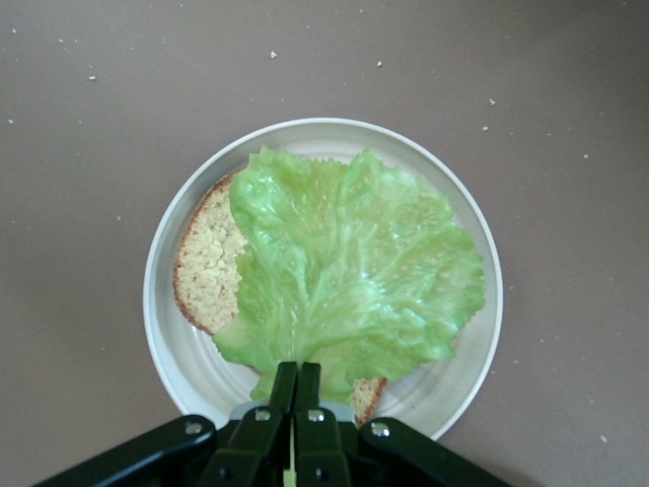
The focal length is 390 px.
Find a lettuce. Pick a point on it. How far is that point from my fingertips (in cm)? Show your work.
Where the fingertips would meet: pixel (301, 387), depth ≈ 16.4 cm
Lettuce: pixel (361, 284), depth ≈ 14.9 cm
Forward = object depth - fingertip depth = 14.9 - 16.4 = -1.5 cm
Right of the fingertips ≈ 2.4 cm
Down from the fingertips ≈ -4.5 cm
Straight-line distance = √(forward² + right² + down²) = √((-1.5)² + 2.4² + (-4.5)²) = 5.3 cm
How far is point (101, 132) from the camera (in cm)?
26.6
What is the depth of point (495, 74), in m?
0.26
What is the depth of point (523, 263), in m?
0.24
